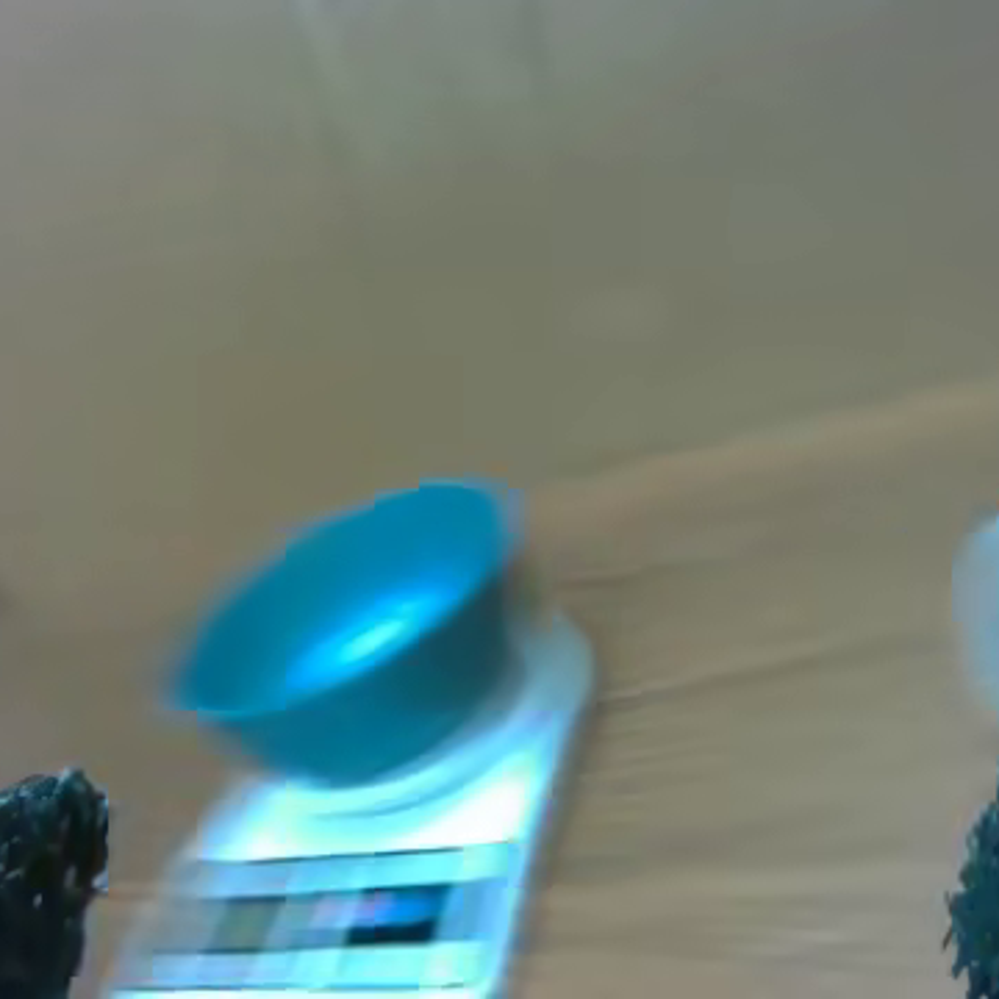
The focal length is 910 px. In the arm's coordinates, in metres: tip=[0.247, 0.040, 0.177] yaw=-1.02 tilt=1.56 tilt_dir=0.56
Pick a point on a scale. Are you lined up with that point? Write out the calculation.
Scale: at (351, 883)
Spot straight below the gripper: below the picture
Gap right in the picture ≈ -0.129 m
Gap up in the picture ≈ 0.178 m
Picture right, in the arm's axes = (cos(yaw), sin(yaw)) = (cos(-1.02), sin(-1.02)) = (0.523, -0.852)
Picture up, in the arm's axes = (-sin(yaw), cos(yaw)) = (0.852, 0.523)
Move = gap right · picture right + gap up · picture up = -0.129 · (0.523, -0.852) + 0.178 · (0.852, 0.523) = (0.084, 0.203) m
Goal = tip + move = (0.247, 0.040) + (0.084, 0.203) = (0.331, 0.243) m
Length of the move = √(0.084² + 0.203²) = 0.220 m
Lined up (within 0.02 m)? 0.220 ≥ 0.02, so no
